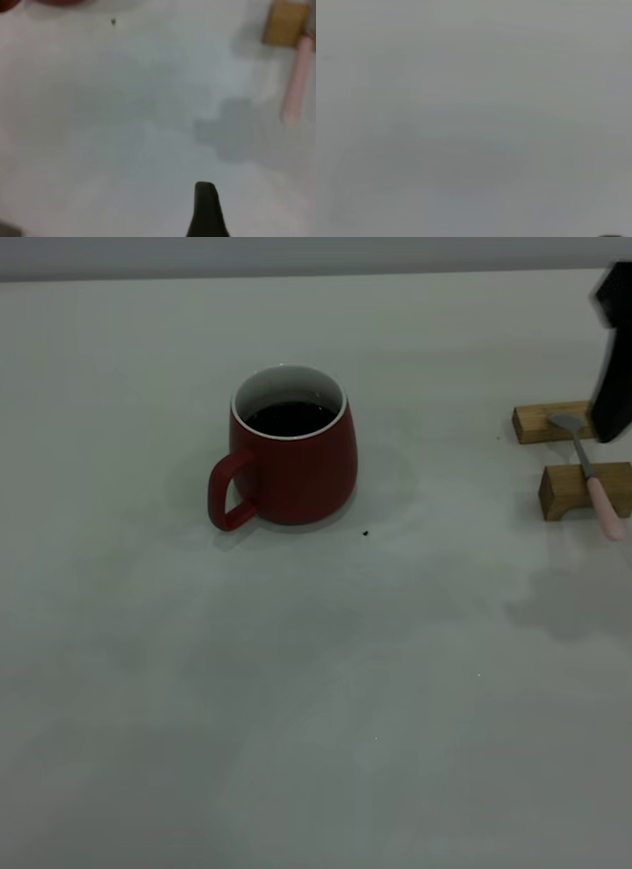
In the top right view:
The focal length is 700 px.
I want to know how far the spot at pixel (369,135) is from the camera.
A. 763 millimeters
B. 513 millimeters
B
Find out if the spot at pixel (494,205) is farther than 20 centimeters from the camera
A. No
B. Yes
B
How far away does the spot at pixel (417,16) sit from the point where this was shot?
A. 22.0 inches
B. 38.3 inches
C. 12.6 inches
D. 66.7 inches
A
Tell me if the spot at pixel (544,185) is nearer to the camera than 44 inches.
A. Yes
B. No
A
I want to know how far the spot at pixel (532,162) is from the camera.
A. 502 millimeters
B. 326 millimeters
A
